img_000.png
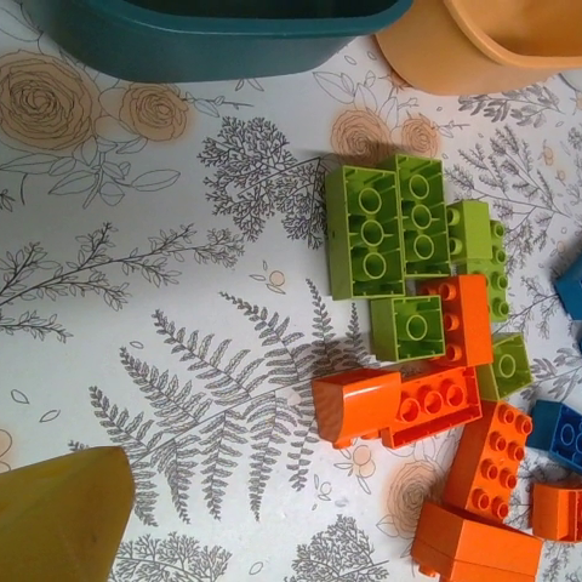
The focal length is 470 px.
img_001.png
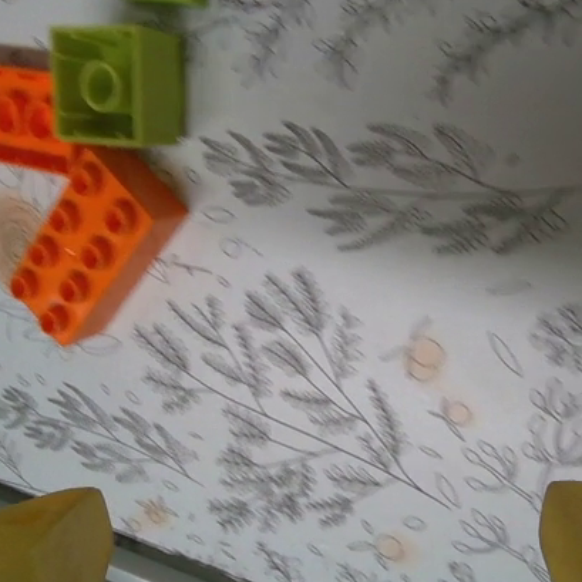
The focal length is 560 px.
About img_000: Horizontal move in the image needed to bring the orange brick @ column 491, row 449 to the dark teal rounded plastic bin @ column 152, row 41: left.
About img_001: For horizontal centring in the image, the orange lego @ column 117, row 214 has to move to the right.
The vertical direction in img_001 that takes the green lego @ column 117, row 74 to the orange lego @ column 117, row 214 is down.
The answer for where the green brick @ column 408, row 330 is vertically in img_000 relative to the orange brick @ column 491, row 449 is up.
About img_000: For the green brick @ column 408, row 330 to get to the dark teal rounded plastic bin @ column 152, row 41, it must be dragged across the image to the left.
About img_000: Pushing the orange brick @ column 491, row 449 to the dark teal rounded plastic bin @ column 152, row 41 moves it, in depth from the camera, closer
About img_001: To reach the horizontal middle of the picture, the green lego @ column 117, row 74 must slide right.
